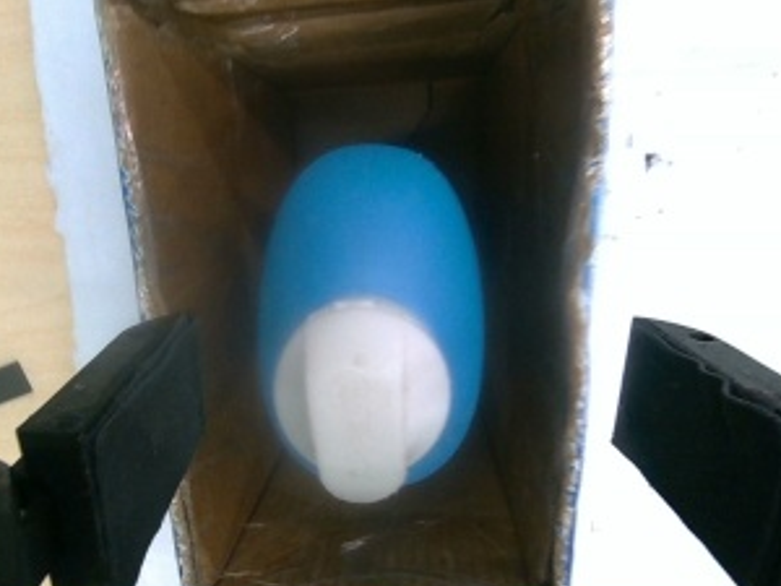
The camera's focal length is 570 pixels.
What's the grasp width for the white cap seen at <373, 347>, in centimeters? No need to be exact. The width across the white cap seen at <373, 347> works out to 3 cm.
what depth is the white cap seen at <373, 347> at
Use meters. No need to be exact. The white cap seen at <373, 347> is at a depth of 0.10 m.
